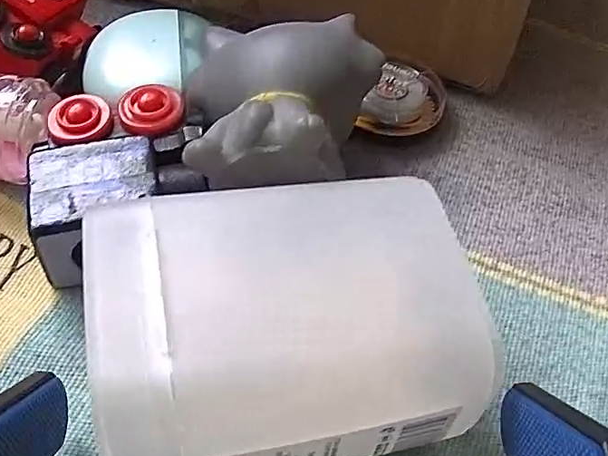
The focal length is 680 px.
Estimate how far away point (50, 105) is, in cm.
19.5
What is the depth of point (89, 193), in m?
0.166
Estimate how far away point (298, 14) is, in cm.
24.6
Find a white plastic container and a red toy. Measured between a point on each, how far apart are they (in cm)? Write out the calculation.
White plastic container: pixel (275, 331), depth ≈ 13.2 cm
Red toy: pixel (19, 24), depth ≈ 20.8 cm
Difference across the image ≈ 12.6 cm
Depth difference = 20.8 − 13.2 = 7.6 cm
Straight-line distance = √(difference across the image² + depth difference²) = √(12.6² + 7.6²) = 14.7 cm
